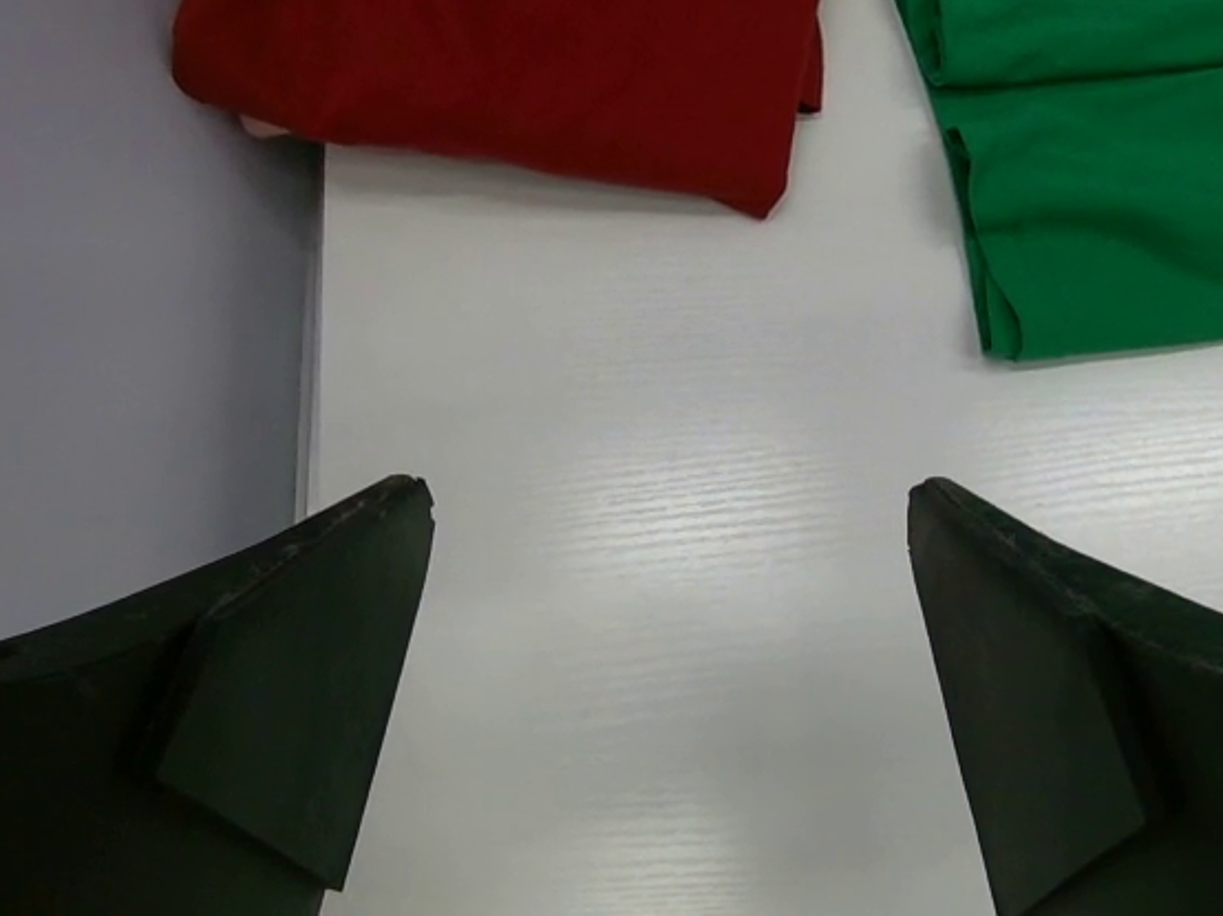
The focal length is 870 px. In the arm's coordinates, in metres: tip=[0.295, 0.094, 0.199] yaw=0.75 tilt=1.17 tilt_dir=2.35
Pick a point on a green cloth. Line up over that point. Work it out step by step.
Green cloth: pixel (1164, 87)
Going straight down, the gripper lands at: (723, 574)
Offset right in the image ~ 0.186 m
Offset up in the image ~ 0.194 m
Image right, in the arm's axes = (cos(yaw), sin(yaw)) = (cos(0.75), sin(0.75)) = (0.732, 0.682)
Image up, in the arm's axes = (-sin(yaw), cos(yaw)) = (-0.682, 0.732)
Move = offset right * image right + offset up * image up = 0.186 * (0.732, 0.682) + 0.194 * (-0.682, 0.732) = (0.004, 0.269) m
Target = tip + move = (0.295, 0.094) + (0.004, 0.269) = (0.299, 0.363) m
Distance to move = sqrt(0.004**2 + 0.269**2) = 0.269 m
Lined up to begin with (within 0.02 m)? 0.269 >= 0.02, so no
